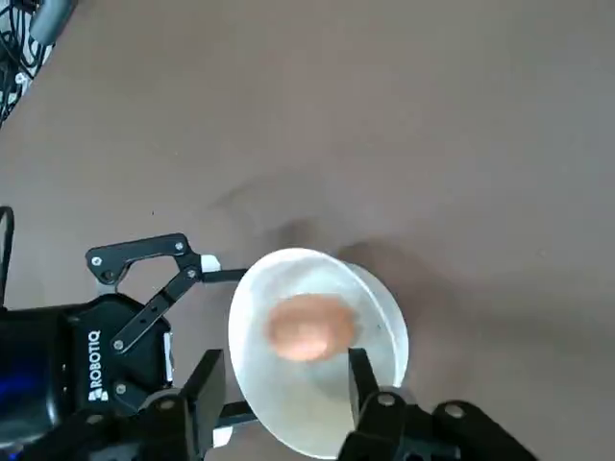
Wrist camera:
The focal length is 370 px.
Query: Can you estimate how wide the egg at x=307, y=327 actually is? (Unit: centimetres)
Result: I'd estimate 5.4 cm.
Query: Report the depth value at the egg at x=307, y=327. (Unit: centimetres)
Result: I'd say 21.5 cm.
